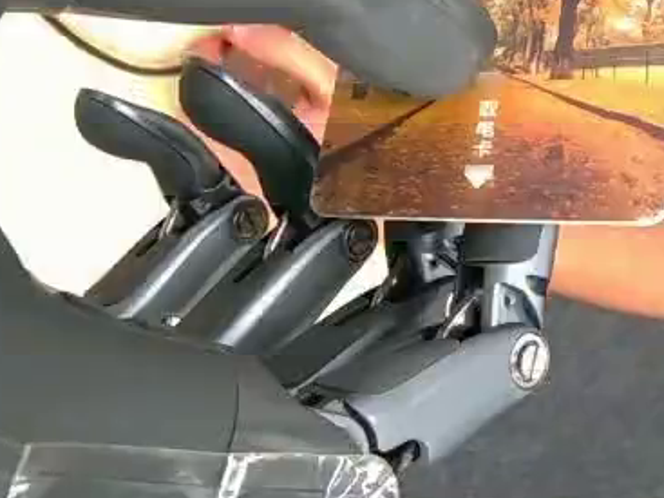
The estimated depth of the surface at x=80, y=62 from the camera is 15.8 in.
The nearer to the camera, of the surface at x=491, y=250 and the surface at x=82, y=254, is the surface at x=491, y=250.
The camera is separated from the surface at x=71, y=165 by 16.3 in.
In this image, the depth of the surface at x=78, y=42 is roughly 15.7 in.
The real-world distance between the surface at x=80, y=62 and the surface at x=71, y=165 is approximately 2.0 in.
